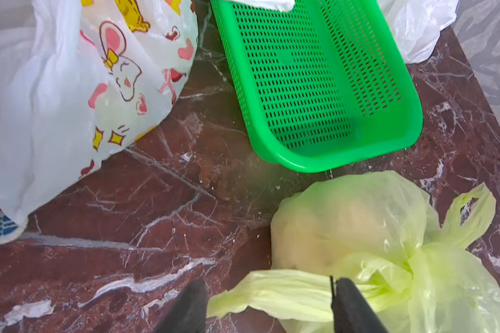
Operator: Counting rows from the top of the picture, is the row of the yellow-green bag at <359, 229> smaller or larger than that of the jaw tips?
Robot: Smaller.
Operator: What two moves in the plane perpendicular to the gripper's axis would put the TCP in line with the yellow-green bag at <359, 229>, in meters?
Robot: Right: 0.079 m, down: 0.093 m.
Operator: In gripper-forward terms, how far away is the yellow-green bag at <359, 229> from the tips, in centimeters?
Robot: 12.3 cm.
